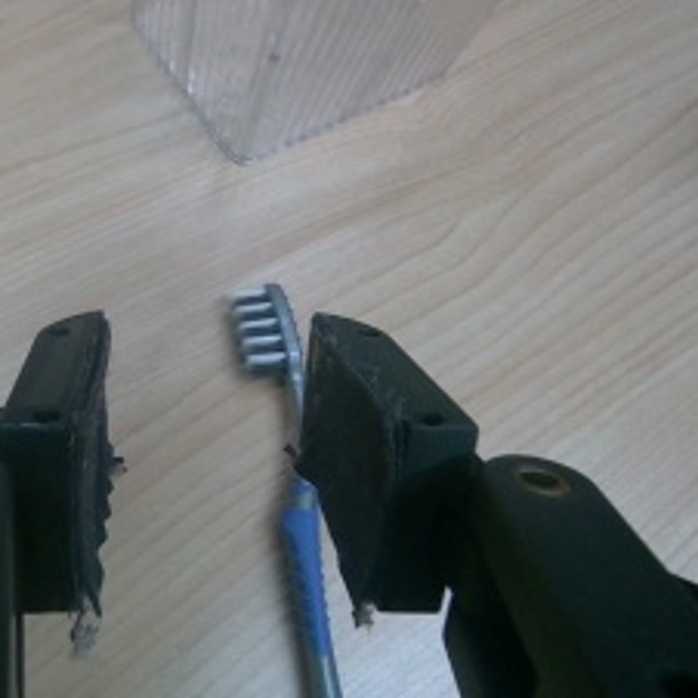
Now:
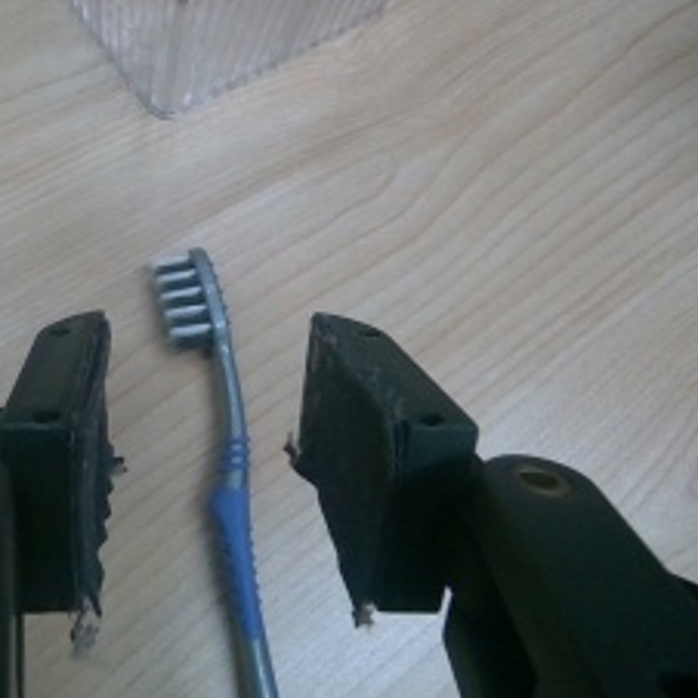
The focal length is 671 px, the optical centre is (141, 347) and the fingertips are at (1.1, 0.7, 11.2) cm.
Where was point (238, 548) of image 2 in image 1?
[308, 566]
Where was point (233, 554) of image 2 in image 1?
[304, 571]
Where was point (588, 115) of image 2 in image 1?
[641, 177]
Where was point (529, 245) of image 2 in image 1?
[586, 296]
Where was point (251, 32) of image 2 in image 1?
[327, 89]
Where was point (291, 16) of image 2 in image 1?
[364, 77]
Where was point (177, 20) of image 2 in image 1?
[266, 75]
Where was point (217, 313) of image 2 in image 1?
[291, 343]
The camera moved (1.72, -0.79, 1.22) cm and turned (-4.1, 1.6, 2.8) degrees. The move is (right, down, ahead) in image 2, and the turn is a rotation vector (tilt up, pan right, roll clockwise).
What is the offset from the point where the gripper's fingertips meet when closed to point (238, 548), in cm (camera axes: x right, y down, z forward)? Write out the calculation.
In image 1: (308, 566)
Lens distortion: small
With the camera's turn undone = (308, 566) rotated by (4.1, -1.6, -2.8) degrees = (294, 505)
Shift in x = 294 - 238 = 56 px
Pixels from centre = 294 - 141 = 153 px
Depth = (focal length * move right - pixels from centre * move ahead) / shift = (671 * 1.72 - 153 * 1.22) / 56 = (1154.12 - 186.66) / 56 = 967.46 / 56 = 17.3 cm
Right of the camera = (x - centre x) * depth / focal length = (238 - 141) * 17.3 / 671 = 2.5 cm
Down from the camera = (y - centre y) * depth / focal length = (548 - 347) * 17.3 / 671 = 5.2 cm
From the fingertips = (right, down, depth) - fingertips = (2.5, 5.2, 17.3) - (1.1, 0.7, 11.2) = (1.4, 4.5, 6.1) cm
Would closing now pinch that exact spot? no
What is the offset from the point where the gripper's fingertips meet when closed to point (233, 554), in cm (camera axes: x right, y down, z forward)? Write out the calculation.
In image 1: (304, 571)
Lens distortion: small
With the camera's turn undone = (304, 571) rotated by (4.1, -1.6, -2.8) degrees = (290, 510)
Shift in x = 290 - 233 = 57 px
Pixels from centre = 290 - 141 = 149 px
Depth = (focal length * move right - pixels from centre * move ahead) / shift = (671 * 1.72 - 149 * 1.22) / 57 = (1154.12 - 181.78) / 57 = 972.34 / 57 = 17.1 cm
Right of the camera = (x - centre x) * depth / focal length = (233 - 141) * 17.1 / 671 = 2.3 cm
Down from the camera = (y - centre y) * depth / focal length = (554 - 347) * 17.1 / 671 = 5.3 cm
From the fingertips = (right, down, depth) - fingertips = (2.3, 5.3, 17.1) - (1.1, 0.7, 11.2) = (1.2, 4.6, 5.9) cm
Would closing now pinch that exact spot? no
